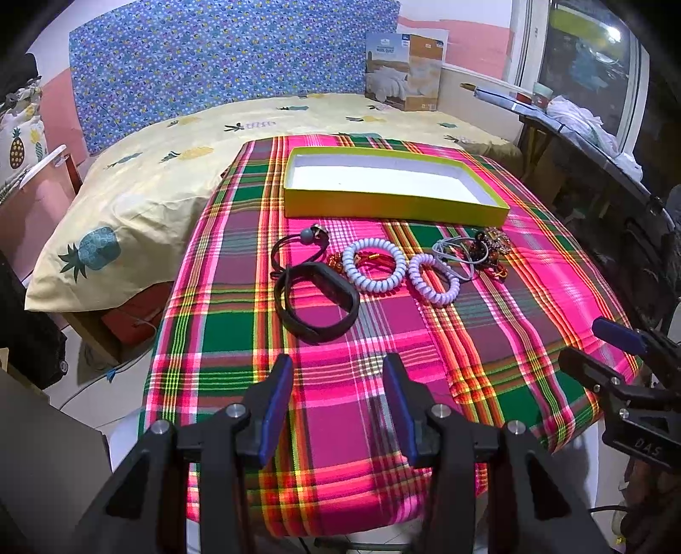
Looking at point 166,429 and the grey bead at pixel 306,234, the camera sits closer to point 166,429.
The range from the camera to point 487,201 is 0.317 m.
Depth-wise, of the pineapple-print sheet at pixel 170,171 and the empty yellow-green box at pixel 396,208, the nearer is the empty yellow-green box.
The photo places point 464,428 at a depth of 0.067 m.
